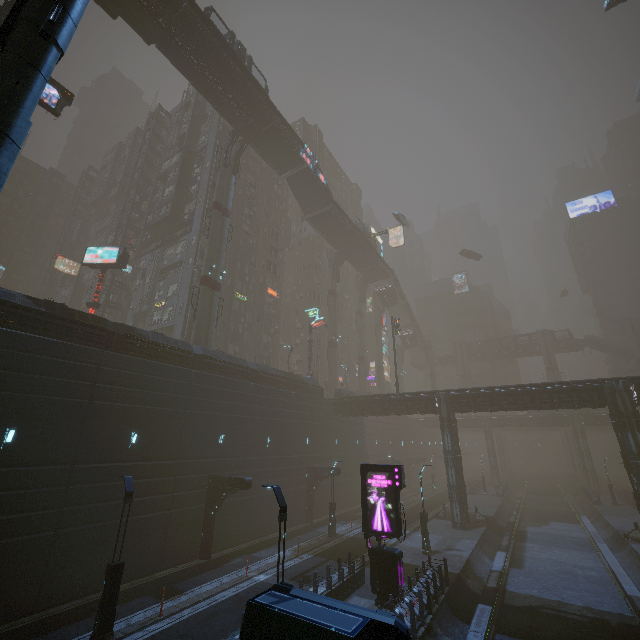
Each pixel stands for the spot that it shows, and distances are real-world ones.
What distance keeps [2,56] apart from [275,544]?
28.2 metres

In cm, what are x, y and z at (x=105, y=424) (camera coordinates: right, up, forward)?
(-1192, -581, 1778)

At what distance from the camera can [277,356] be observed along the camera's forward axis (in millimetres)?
49312

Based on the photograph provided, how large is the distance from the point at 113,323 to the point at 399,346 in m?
68.0

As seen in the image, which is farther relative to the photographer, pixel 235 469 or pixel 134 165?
pixel 134 165

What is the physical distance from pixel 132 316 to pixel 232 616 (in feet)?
119

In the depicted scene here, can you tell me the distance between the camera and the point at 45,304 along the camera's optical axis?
55.8 feet

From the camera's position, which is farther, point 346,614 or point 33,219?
point 33,219

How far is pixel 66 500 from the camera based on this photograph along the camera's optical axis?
51.3 ft

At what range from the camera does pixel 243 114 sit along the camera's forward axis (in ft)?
114

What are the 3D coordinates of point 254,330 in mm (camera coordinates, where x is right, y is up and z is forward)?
(-9224, -1479, 45062)

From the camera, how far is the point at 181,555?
2003 cm

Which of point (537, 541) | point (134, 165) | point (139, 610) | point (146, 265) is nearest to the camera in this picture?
point (139, 610)

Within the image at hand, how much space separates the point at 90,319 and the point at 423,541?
25.9 m

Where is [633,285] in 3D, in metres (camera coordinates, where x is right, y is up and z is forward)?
(72.74, 8.01, 74.25)

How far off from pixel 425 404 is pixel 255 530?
762 inches

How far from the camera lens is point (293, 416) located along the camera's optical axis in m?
31.7

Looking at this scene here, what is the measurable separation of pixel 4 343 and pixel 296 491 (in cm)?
2476

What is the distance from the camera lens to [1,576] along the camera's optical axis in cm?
1346

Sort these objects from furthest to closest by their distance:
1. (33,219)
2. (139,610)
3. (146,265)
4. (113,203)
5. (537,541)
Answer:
1. (33,219)
2. (113,203)
3. (146,265)
4. (537,541)
5. (139,610)

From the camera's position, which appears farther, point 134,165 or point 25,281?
point 25,281

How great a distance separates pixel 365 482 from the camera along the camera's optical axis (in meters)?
17.1

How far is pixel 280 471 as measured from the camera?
2872cm
